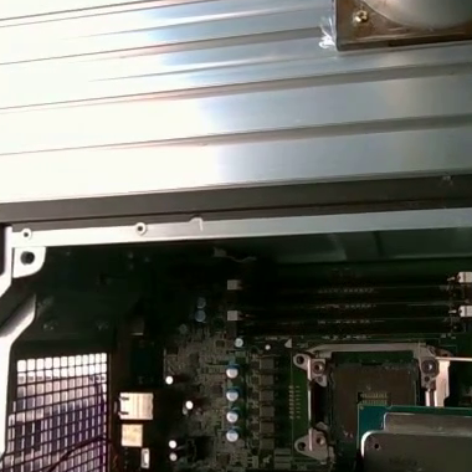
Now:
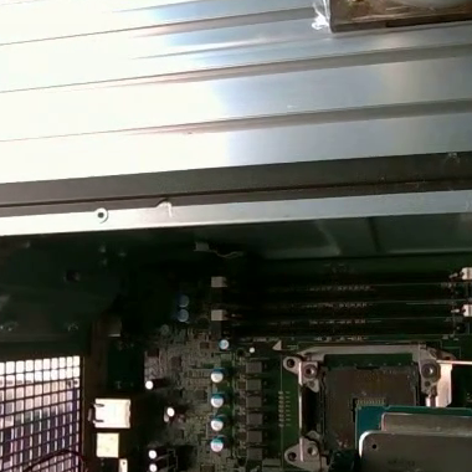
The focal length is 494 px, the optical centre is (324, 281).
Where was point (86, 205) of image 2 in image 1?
[127, 220]
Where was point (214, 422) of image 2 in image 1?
[229, 415]
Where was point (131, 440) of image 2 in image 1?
[152, 431]
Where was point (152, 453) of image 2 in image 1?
[172, 444]
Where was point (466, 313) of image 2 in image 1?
[462, 314]
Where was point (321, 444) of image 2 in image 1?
[328, 434]
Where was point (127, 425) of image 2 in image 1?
[150, 417]
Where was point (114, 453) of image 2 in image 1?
[138, 443]
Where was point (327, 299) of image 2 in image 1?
[334, 301]
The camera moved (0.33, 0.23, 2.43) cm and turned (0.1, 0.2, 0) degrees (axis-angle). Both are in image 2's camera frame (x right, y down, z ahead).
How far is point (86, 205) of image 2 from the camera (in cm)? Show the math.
In image 1: (127, 220)
Lens distortion: small
Corrected for the turn = (127, 220) rotated by (-0.1, -0.2, 0) degrees = (125, 221)
Disparity in x = 125 − 86 = 39 px
Pixels from centre = 125 − 324 = -199 px
Depth = (focal length × move right − pixels from centre × move ahead) / disparity = (494 × 0.33 − (-199) × 2.43) / 39 = (163.02 − (-483.57)) / 39 = 646.59 / 39 = 16.6 cm
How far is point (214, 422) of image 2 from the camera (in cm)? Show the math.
In image 1: (229, 415)
Lens distortion: small
Corrected for the turn = (229, 415) rotated by (-0.1, -0.2, 0) degrees = (227, 416)
Disparity in x = 227 − 214 = 13 px
Pixels from centre = 227 − 324 = -97 px
Depth = (focal length × move right − pixels from centre × move ahead) / disparity = (494 × 0.33 − (-97) × 2.43) / 13 = (163.02 − (-235.71)) / 13 = 398.73 / 13 = 30.7 cm
